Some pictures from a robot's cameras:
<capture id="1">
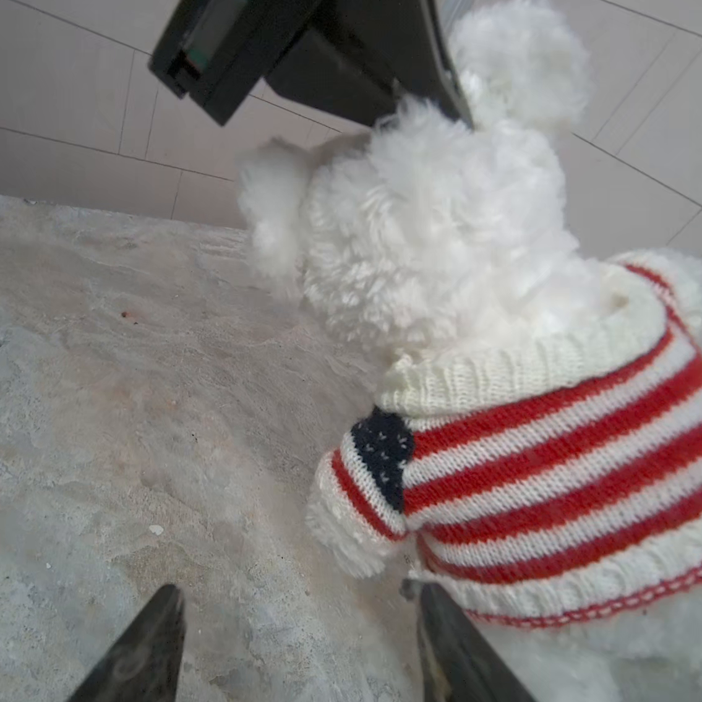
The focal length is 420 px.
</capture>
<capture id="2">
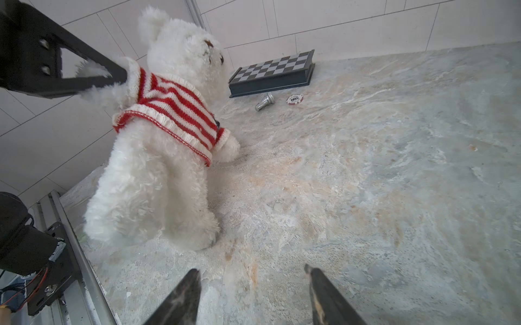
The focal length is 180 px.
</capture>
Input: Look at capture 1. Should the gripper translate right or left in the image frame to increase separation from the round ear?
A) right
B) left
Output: B
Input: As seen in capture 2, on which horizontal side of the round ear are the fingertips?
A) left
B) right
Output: B
